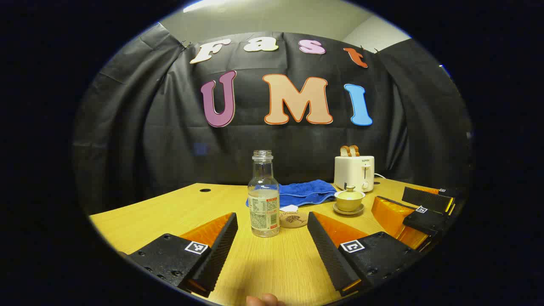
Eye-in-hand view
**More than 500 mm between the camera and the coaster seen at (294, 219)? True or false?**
False.

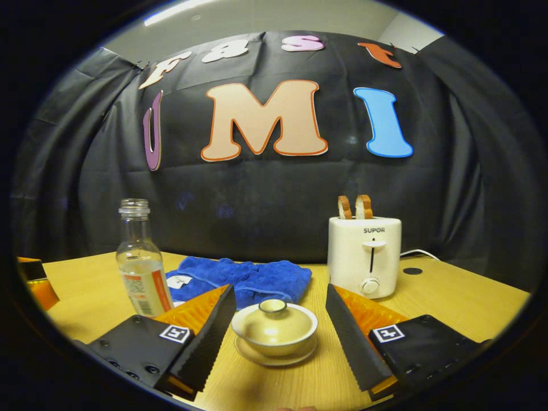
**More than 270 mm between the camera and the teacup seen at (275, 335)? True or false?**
False.

